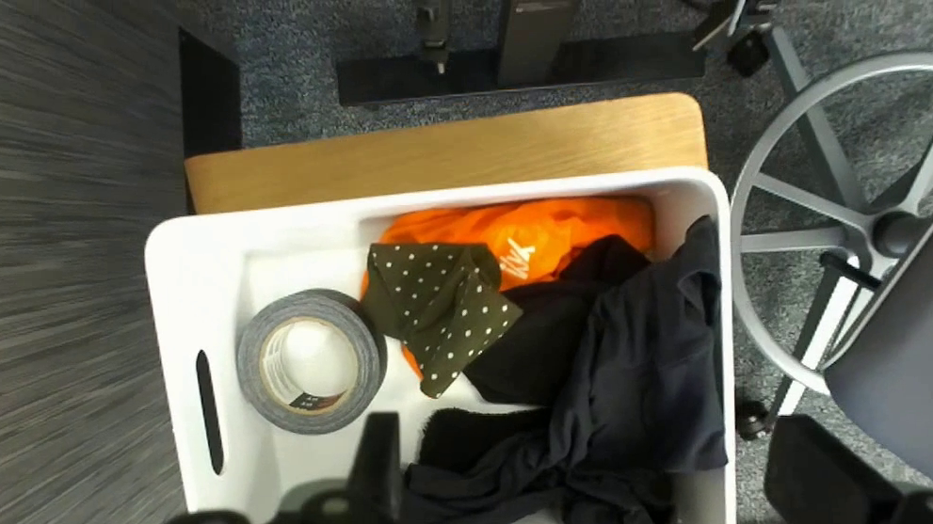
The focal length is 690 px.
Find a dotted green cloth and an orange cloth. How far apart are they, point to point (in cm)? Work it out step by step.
Dotted green cloth: pixel (434, 301), depth ≈ 55.1 cm
Orange cloth: pixel (549, 225), depth ≈ 54.0 cm
Offset in the image plane ≈ 10.8 cm
Depth offset = 55.1 − 54.0 = 1.1 cm
Total distance = √(offset in the image plane² + depth offset²) = √(10.8² + 1.1²) = 10.9 cm
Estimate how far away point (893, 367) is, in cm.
55.1
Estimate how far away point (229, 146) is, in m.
1.15
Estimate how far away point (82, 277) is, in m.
0.73
